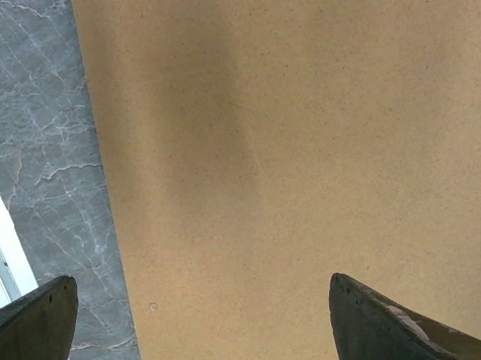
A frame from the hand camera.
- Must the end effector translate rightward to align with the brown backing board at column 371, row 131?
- yes
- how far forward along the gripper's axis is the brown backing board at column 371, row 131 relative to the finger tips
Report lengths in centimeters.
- It's 6.8 centimeters.
